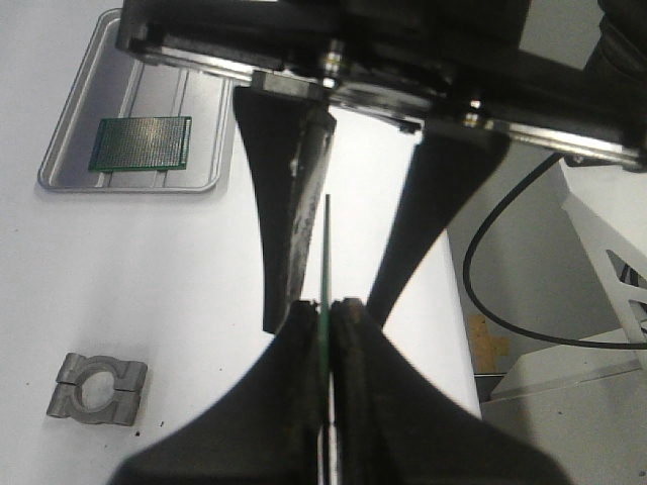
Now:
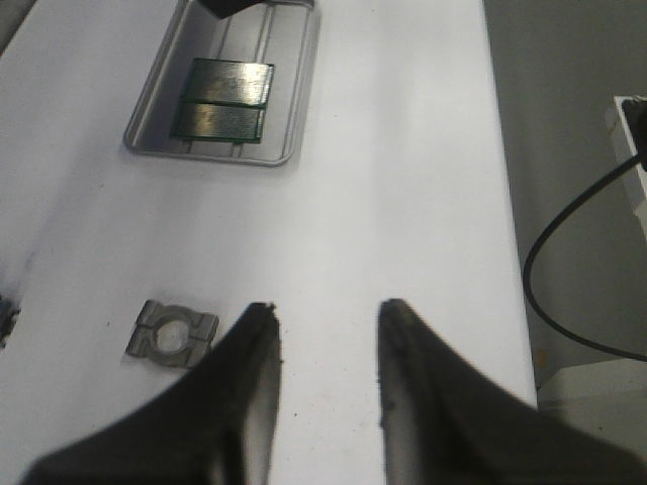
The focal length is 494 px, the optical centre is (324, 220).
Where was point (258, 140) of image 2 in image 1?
[183, 166]
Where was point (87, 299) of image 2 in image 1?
[3, 358]
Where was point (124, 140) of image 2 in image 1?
[39, 179]
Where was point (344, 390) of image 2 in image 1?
hidden
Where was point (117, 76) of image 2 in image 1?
[27, 109]
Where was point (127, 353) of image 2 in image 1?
[49, 414]
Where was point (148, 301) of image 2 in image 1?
[69, 354]
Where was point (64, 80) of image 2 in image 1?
out of view
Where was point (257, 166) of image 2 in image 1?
[183, 194]
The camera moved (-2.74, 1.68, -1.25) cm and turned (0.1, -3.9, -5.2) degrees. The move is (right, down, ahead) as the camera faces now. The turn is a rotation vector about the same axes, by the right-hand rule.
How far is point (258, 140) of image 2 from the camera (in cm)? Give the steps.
Same point in image 1: (183, 166)
Lens distortion: small
With the camera's turn undone = (183, 166) rotated by (-0.1, 3.9, 5.2) degrees = (224, 157)
Disparity in x = 224 - 258 = -34 px
Pixels from centre = 224 - 324 = -100 px
Depth = (focal length * move right - pixels from centre * move ahead) / disparity = (494 * (-2.74) - (-100) * (-1.25)) / (-34) = (-1353.56 - 125) / (-34) = -1478.56 / (-34) = 43.5 cm
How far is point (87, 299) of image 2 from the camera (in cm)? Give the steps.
Same point in image 1: (3, 358)
Lens distortion: small
With the camera's turn undone = (3, 358) rotated by (-0.1, 3.9, 5.2) degrees = (38, 326)
Disparity in x = 38 - 87 = -49 px
Pixels from centre = 38 - 324 = -286 px
Depth = (focal length * move right - pixels from centre * move ahead) / disparity = (494 * (-2.74) - (-286) * (-1.25)) / (-49) = (-1353.56 - 357.5) / (-49) = -1711.06 / (-49) = 34.9 cm
